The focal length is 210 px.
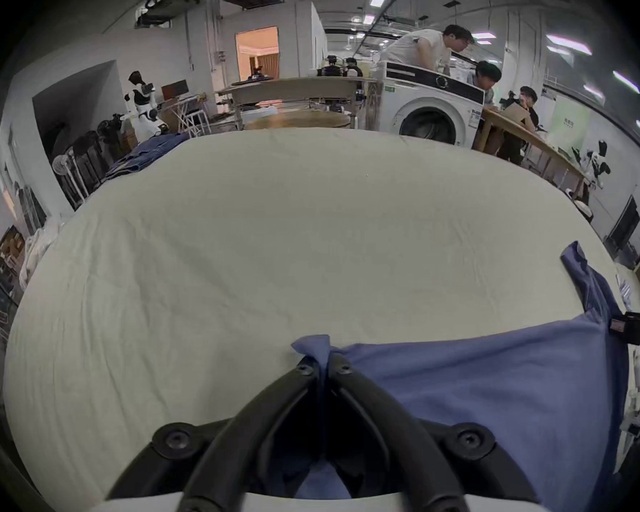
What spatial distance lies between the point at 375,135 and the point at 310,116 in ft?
3.553

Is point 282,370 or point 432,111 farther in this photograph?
point 432,111

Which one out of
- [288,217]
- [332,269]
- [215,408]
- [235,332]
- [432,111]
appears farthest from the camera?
[432,111]

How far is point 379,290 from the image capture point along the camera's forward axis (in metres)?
0.174

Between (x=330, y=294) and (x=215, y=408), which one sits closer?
(x=215, y=408)

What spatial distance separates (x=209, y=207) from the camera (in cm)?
26.3

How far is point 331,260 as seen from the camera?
0.196 m

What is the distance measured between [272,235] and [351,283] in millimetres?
100

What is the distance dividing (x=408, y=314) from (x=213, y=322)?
163mm

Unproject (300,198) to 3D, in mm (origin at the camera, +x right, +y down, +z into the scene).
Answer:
(-26, -78, 270)

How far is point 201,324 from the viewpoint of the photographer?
0.149 meters

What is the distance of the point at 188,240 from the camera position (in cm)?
21.6

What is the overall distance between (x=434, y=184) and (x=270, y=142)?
394 mm

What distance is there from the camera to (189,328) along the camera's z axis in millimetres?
145

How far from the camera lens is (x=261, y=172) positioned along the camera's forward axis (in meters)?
0.332

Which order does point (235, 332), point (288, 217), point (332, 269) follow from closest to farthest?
1. point (235, 332)
2. point (332, 269)
3. point (288, 217)

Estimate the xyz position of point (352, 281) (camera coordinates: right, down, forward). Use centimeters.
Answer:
(2.9, 2.3, 18.0)

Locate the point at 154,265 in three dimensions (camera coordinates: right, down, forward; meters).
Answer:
(-0.193, 0.009, 0.190)

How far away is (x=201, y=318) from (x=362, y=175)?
0.305m

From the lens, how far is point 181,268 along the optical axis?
187 mm

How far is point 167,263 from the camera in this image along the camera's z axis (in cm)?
19.3

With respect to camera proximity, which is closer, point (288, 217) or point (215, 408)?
point (215, 408)

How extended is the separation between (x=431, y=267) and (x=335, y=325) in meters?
0.117
